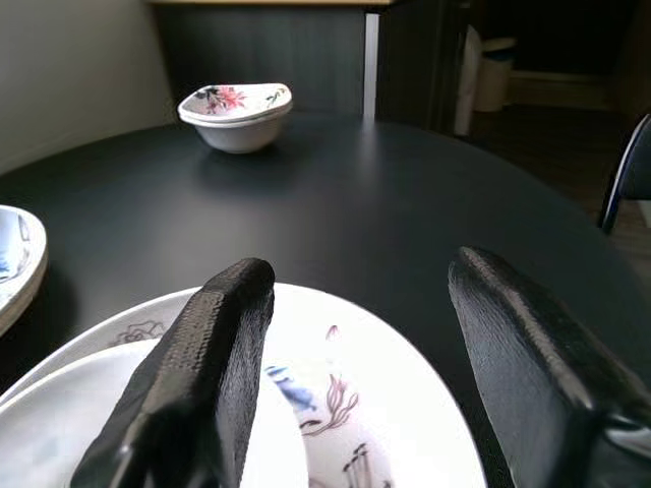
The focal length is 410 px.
3D dist the surface at <530, 332> to the surface at <220, 131>	43.8 cm
closest between the surface at <322, 249> and the surface at <530, 332>	the surface at <530, 332>
camera-nearest of the surface at <214, 235> and the surface at <483, 368>	the surface at <483, 368>
the surface at <10, 218> distance from viewpoint	31.3 cm
